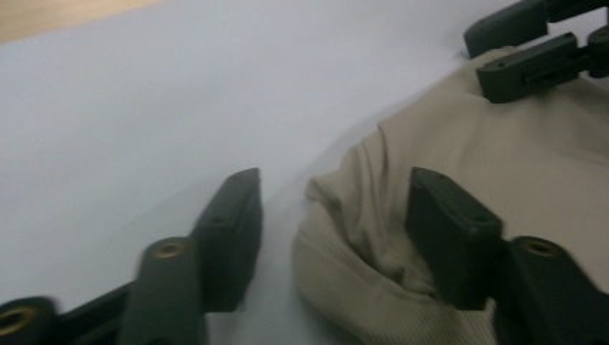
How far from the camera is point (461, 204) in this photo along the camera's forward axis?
74 mm

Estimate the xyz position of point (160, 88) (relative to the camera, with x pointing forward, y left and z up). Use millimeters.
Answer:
(141, 66, 38)

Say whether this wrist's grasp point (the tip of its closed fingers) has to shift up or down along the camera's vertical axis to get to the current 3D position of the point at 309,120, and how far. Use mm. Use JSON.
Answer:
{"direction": "up", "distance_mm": 32}

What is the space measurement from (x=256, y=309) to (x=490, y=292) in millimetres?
68

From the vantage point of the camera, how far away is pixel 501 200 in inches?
4.42

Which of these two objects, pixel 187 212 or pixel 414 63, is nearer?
pixel 187 212

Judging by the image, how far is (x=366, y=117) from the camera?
0.500 feet

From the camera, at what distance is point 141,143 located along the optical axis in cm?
12.5

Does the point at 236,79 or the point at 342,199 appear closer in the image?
the point at 342,199

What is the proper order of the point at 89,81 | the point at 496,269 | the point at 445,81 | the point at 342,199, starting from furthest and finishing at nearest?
the point at 445,81 → the point at 89,81 → the point at 342,199 → the point at 496,269

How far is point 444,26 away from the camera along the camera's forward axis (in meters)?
0.21

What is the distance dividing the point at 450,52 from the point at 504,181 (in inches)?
4.30

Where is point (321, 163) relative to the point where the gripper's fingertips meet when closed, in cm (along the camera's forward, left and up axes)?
(2.0, 0.3, 1.2)

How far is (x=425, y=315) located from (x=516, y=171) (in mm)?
76

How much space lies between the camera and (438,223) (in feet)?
0.25

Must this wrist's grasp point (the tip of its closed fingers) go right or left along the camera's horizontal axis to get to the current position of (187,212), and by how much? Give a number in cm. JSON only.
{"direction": "left", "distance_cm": 5.2}

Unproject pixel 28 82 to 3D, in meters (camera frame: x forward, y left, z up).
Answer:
(0.132, 0.118, 0.038)

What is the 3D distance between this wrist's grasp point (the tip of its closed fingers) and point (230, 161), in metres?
0.04

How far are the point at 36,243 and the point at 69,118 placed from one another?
53 mm

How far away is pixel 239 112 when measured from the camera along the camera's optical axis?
0.462 feet

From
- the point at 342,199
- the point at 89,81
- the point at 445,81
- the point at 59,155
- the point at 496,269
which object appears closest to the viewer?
the point at 496,269

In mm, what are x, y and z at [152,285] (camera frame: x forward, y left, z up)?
(56, 27, -20)

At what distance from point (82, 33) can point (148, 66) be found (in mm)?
39

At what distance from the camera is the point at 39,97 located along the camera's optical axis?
12.9 centimetres

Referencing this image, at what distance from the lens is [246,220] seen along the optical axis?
0.08m

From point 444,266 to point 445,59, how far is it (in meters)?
0.16
